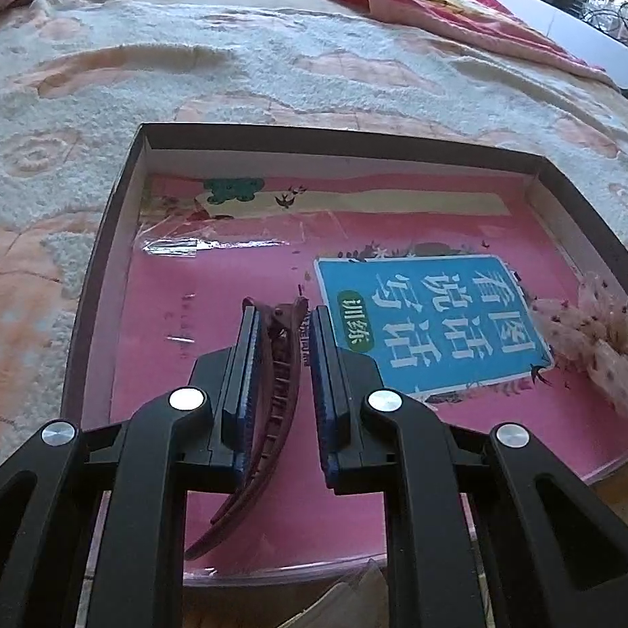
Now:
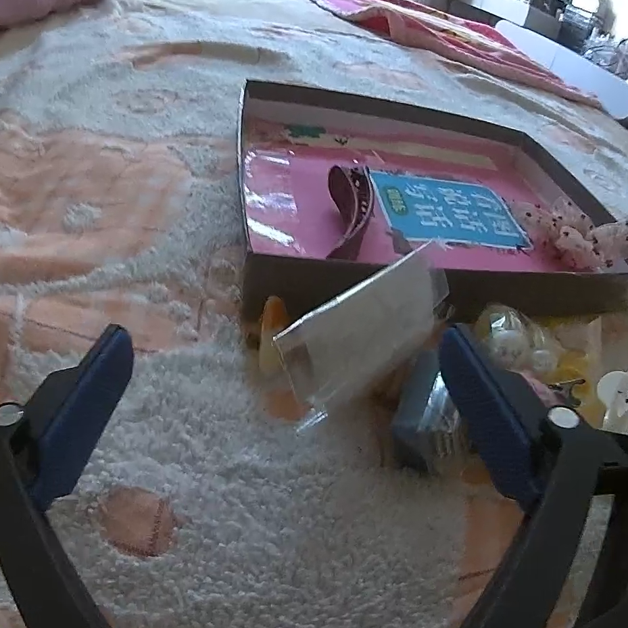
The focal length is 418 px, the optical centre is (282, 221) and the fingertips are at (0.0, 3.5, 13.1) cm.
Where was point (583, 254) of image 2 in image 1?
out of view
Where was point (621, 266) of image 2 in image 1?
out of view
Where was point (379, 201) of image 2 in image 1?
[330, 333]
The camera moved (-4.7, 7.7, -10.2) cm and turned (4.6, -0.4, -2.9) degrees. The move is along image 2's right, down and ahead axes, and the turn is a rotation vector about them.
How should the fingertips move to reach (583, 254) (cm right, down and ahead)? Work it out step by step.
Same point in image 1: out of view, so can't triangulate
Depth ≈ 21.9 cm
Right of the camera ≈ 19.6 cm
Down from the camera ≈ 2.2 cm
Offset = (right, down, depth) - fingertips = (19.6, 2.2, 21.9) - (0.0, 3.5, 13.1) = (19.6, -1.3, 8.8) cm
Between the fingers? no
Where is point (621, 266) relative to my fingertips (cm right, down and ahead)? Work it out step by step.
Same point in image 1: out of view, so can't triangulate
Depth ≈ 22.3 cm
Right of the camera ≈ 24.2 cm
Down from the camera ≈ 3.2 cm
Offset = (right, down, depth) - fingertips = (24.2, 3.2, 22.3) - (0.0, 3.5, 13.1) = (24.2, -0.3, 9.2) cm
Between the fingers? no
